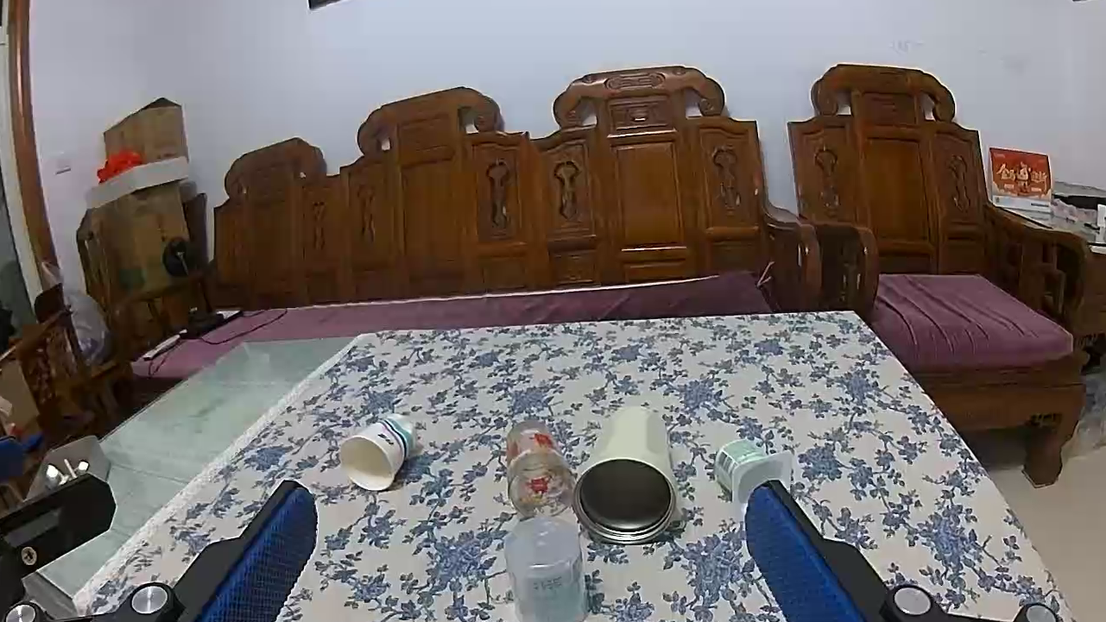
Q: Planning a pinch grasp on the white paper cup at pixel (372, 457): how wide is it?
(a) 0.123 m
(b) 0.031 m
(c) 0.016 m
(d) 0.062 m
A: (d)
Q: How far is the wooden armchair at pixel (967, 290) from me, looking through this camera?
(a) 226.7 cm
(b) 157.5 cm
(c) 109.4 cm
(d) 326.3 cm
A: (c)
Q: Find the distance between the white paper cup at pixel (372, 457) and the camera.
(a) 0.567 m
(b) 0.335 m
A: (a)
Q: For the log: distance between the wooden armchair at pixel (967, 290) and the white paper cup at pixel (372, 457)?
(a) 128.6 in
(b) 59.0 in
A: (b)
